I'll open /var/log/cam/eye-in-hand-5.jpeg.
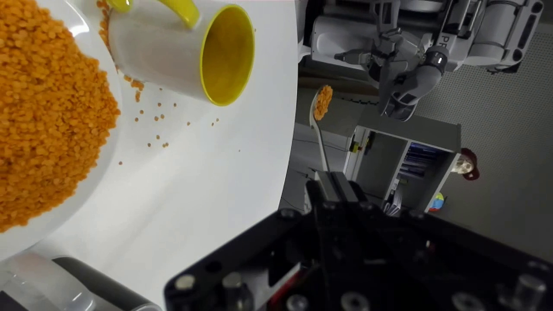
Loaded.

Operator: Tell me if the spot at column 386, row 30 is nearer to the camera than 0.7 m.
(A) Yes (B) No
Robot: B
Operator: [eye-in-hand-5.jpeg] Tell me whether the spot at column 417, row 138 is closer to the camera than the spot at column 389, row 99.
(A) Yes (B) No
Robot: B
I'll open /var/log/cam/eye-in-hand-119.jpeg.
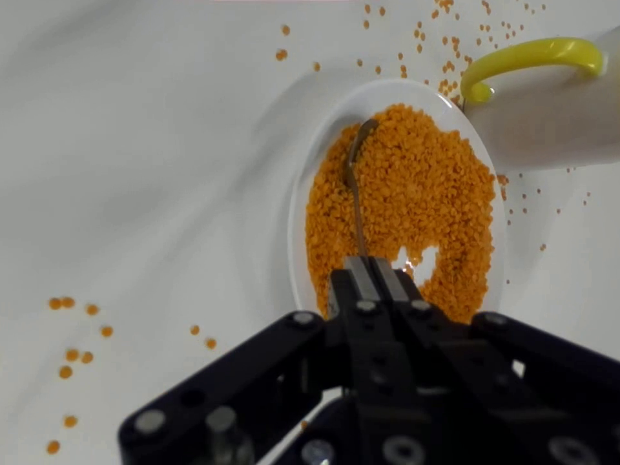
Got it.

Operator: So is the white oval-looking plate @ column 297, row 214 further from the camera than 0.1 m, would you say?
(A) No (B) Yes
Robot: B
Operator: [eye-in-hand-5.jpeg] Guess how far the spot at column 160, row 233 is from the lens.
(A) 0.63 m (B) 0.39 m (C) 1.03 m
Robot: B
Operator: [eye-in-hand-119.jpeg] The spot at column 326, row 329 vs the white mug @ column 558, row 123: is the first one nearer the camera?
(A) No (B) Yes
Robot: B
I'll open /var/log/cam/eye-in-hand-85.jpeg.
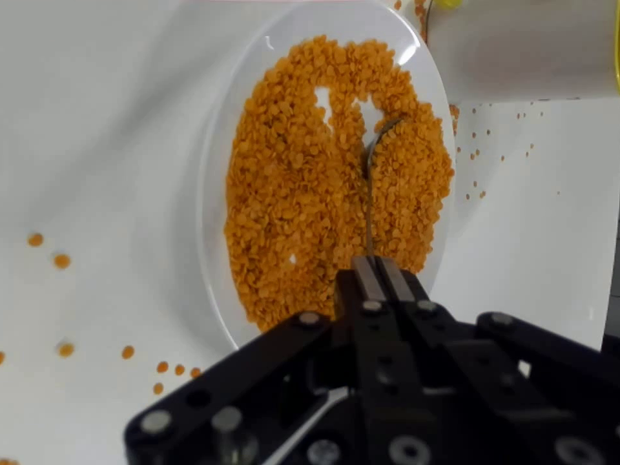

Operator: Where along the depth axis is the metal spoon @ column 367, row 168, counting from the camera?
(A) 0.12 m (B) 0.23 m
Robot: B
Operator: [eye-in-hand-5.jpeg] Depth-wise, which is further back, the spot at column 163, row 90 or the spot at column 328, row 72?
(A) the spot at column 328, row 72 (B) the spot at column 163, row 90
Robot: A
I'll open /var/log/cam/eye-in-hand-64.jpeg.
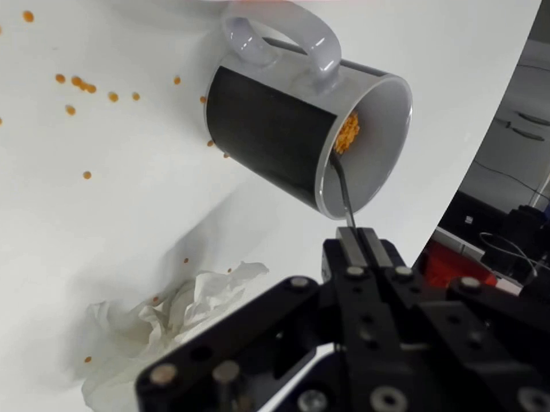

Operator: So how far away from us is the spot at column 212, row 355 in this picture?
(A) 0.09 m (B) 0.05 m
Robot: A
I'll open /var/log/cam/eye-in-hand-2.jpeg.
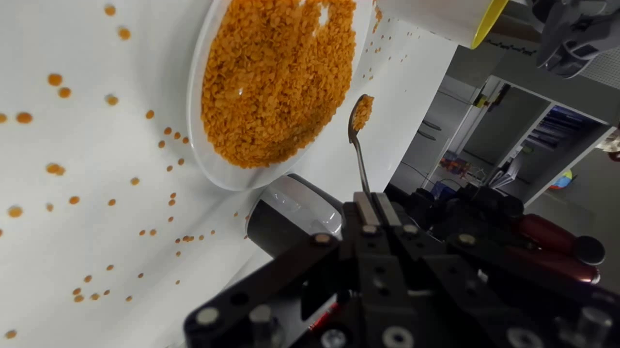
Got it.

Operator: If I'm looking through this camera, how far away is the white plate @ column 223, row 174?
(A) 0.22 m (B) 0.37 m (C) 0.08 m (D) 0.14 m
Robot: A
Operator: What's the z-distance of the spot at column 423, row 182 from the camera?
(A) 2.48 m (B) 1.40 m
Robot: A
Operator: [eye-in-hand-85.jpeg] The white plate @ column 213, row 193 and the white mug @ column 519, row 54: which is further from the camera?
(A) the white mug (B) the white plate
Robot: A
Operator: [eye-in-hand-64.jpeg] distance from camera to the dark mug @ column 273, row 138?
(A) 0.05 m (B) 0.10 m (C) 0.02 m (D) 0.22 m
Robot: D
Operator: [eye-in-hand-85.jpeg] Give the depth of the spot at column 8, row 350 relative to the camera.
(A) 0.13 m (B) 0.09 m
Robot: A
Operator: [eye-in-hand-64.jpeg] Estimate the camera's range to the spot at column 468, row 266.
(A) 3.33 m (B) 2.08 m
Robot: A
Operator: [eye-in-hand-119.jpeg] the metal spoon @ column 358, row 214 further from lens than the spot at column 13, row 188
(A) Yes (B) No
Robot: A
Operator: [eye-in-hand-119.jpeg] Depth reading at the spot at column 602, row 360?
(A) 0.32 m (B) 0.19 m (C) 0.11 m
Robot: C
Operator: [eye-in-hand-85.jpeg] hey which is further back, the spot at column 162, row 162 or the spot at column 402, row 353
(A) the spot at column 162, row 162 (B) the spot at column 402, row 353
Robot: A
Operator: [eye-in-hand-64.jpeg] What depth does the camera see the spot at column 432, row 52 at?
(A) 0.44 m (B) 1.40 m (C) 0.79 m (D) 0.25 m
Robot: A
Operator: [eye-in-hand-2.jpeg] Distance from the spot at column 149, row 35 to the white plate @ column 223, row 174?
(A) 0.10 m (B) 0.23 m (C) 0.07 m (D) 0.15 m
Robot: A
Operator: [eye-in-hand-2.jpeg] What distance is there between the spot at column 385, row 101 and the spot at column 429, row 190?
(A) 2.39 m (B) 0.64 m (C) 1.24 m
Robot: A
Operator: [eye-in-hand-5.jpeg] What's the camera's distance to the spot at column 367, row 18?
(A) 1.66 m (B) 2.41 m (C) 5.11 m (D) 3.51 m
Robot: A
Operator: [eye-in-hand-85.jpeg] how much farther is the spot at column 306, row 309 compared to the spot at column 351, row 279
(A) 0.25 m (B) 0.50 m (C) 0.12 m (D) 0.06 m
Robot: D
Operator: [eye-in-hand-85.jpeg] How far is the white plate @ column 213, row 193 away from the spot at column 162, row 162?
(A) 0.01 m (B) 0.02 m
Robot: B
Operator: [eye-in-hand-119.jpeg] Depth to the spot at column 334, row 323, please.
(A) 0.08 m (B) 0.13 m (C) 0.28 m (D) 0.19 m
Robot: B
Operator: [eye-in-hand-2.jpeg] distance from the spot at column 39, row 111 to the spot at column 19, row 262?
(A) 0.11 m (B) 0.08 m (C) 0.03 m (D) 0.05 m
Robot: B
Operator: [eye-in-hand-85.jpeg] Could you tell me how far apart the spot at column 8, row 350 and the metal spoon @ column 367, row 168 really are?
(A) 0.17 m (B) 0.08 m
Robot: A
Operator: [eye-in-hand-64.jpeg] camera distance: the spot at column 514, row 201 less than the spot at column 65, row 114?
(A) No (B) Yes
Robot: A
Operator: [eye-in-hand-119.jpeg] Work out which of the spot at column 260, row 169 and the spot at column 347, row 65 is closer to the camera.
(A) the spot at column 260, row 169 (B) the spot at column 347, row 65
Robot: A
